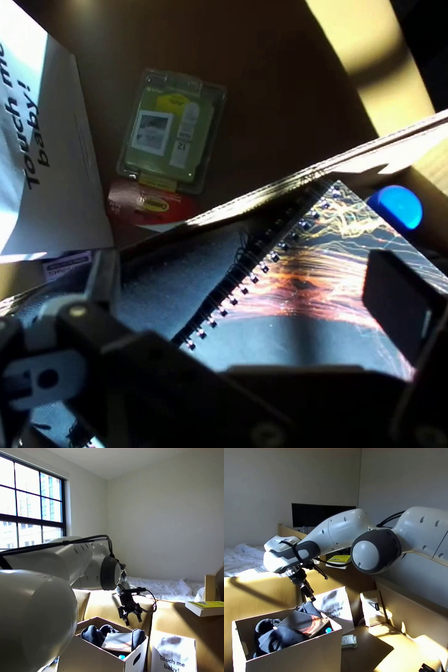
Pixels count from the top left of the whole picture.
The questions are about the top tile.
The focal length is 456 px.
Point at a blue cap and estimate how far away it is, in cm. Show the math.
Location: (401, 208)
Endpoints: (380, 189), (419, 224)
Apparent size = √((419 - 380)² + (224 - 189)²) = 52 px
Real size ≈ 3.2 cm
Distance from the camera = focal length × real size / apparent size = 456 × 3.2 / 52 = 28.1 cm
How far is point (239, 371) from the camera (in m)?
0.101
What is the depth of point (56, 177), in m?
0.401
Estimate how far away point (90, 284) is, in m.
0.132
